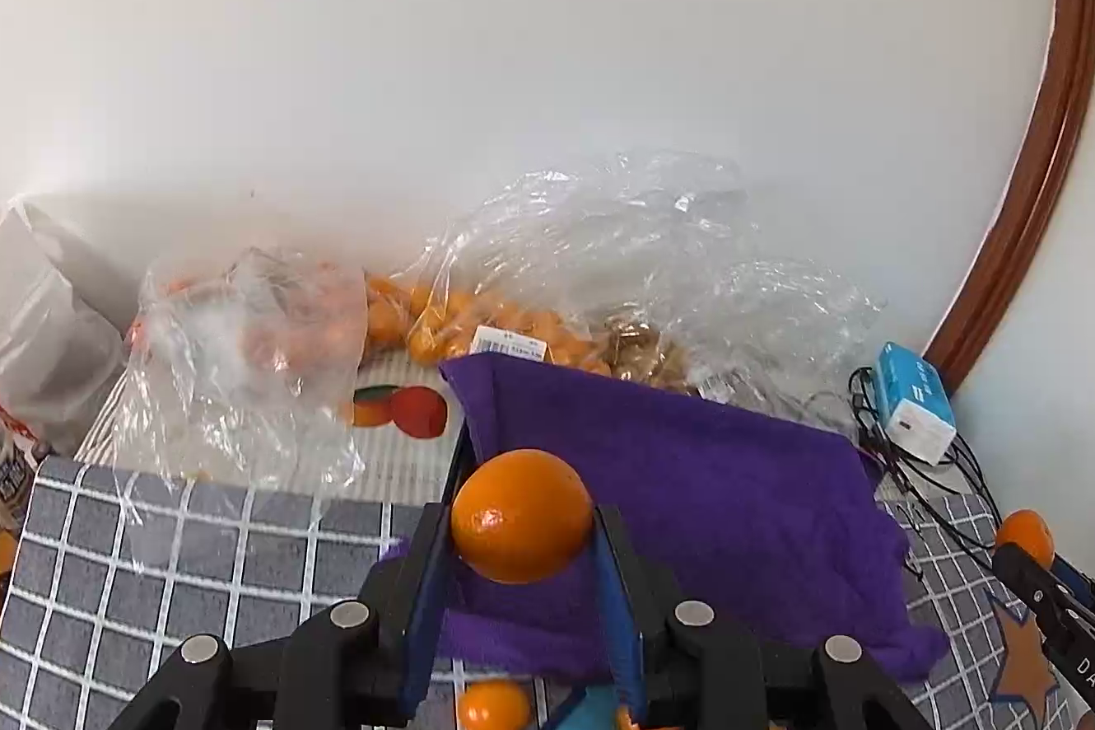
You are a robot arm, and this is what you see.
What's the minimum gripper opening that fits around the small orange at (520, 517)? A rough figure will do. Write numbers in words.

three centimetres

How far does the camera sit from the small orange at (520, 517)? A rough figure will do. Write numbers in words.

ten centimetres

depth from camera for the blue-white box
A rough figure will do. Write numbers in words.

forty-two centimetres

